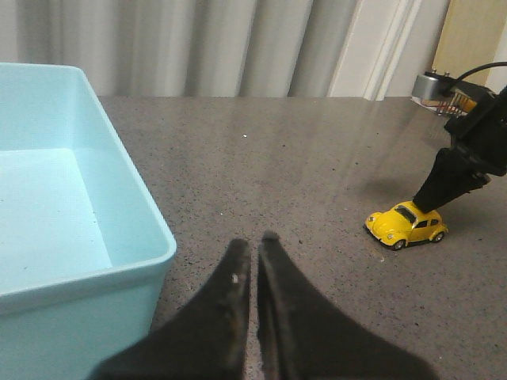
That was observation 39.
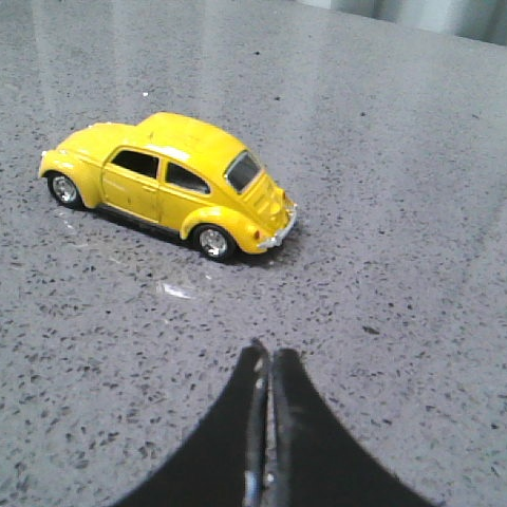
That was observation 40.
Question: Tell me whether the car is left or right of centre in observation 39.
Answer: Right

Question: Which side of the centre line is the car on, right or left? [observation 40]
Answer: Left

